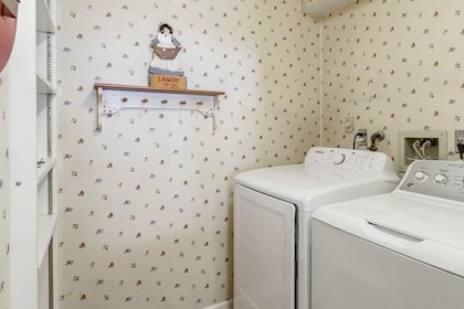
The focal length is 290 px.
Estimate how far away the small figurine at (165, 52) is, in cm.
178.4
